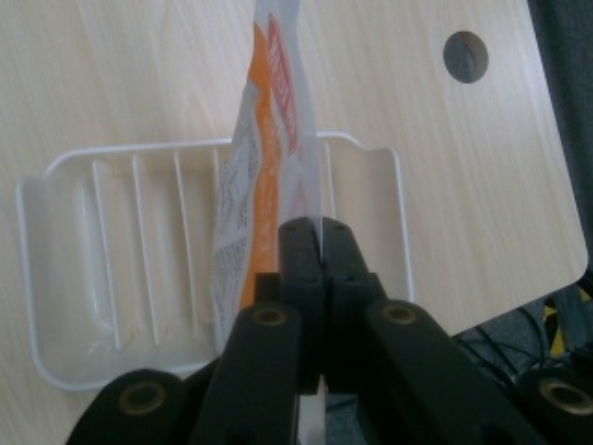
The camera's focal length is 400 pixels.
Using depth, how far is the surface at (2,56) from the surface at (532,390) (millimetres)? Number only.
369

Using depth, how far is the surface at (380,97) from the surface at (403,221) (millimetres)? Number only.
145

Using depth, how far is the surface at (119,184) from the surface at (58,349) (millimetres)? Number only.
125

